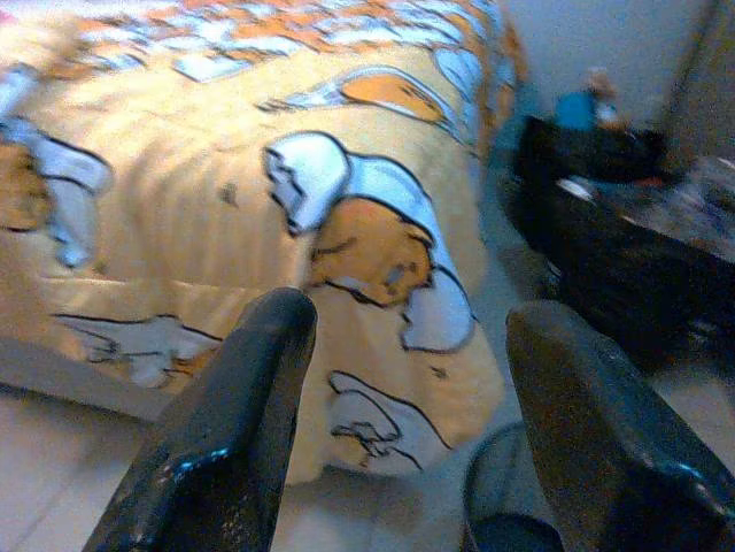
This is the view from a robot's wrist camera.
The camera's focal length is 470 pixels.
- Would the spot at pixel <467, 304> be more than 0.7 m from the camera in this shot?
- No.
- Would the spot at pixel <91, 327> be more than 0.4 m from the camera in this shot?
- Yes.
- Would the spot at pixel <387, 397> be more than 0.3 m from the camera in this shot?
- Yes.
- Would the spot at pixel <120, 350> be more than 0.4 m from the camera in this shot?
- Yes.
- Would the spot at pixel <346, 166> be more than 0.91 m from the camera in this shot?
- No.
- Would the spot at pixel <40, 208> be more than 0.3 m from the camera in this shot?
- Yes.
